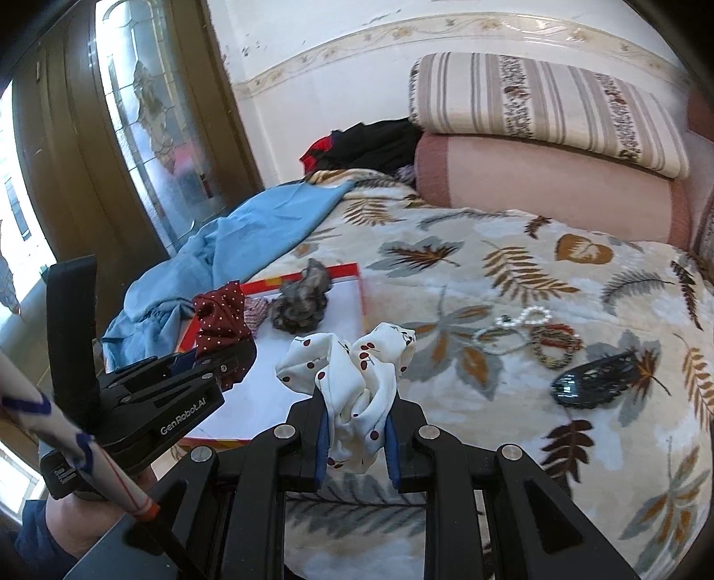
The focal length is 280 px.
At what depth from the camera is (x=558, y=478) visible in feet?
0.493

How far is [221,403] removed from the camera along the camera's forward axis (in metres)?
0.138

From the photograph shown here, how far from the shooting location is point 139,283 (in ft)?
1.786

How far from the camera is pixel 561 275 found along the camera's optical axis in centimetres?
33.2

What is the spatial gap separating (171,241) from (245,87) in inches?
32.53

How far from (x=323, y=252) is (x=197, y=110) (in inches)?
40.22

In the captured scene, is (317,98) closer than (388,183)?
No

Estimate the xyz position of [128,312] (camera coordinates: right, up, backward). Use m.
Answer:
(-0.504, -0.009, -0.465)

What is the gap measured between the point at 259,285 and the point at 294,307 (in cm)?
13.5

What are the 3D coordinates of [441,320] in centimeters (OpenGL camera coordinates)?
(11.0, -1.5, -32.8)

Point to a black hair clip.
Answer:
(593, 379)

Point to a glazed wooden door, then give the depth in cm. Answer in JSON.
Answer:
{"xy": [147, 133], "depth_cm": 68.4}

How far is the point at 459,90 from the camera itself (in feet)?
1.469

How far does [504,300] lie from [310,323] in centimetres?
26.0

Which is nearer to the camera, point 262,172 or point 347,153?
point 347,153

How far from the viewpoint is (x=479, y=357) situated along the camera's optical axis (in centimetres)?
27.7

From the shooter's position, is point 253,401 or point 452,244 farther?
point 452,244

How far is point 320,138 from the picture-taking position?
0.916 meters

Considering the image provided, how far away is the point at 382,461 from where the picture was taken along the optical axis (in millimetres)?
212
